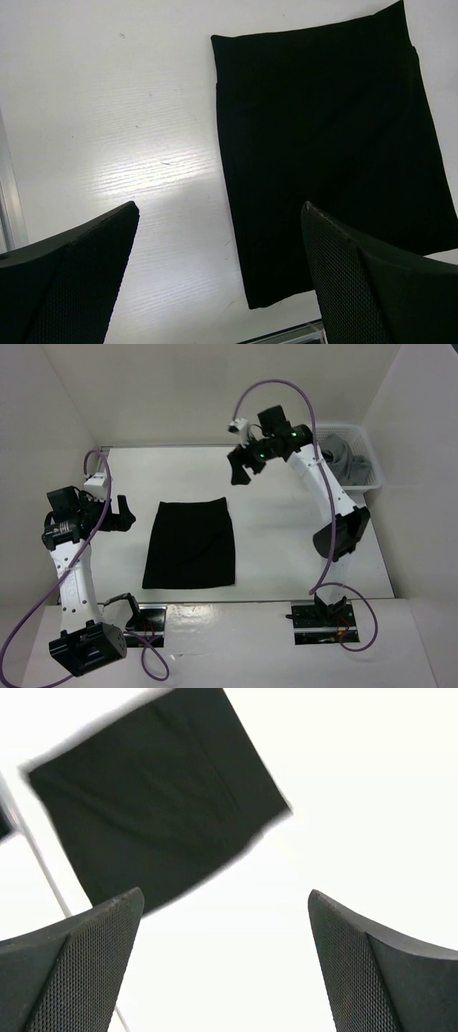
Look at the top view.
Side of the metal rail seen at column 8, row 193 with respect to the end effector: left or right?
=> left
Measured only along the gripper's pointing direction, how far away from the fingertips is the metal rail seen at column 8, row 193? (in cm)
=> 10.6
